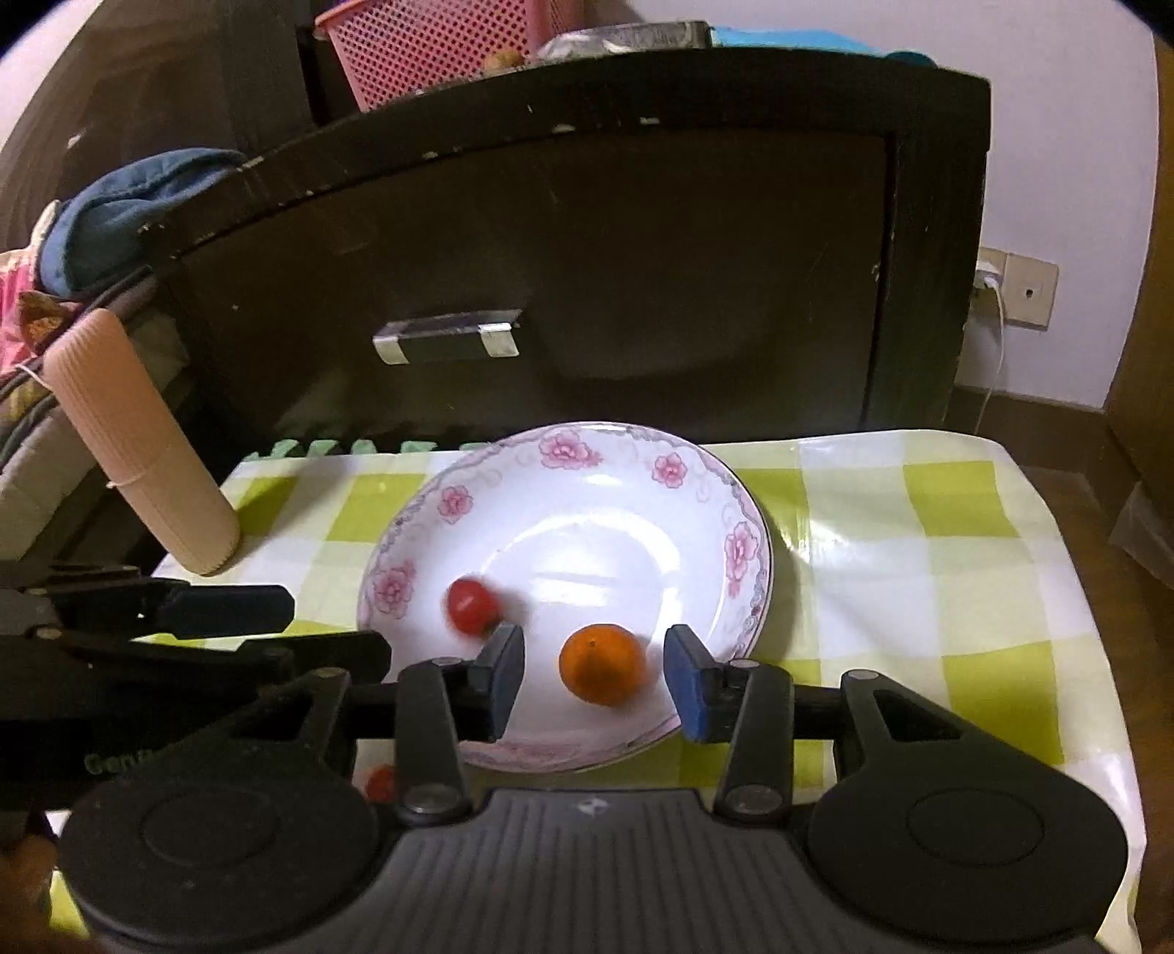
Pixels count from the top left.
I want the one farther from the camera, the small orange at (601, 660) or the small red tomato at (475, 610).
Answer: small red tomato
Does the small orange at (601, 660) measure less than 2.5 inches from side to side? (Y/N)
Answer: Y
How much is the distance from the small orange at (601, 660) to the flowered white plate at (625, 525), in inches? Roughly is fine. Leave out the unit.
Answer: 3
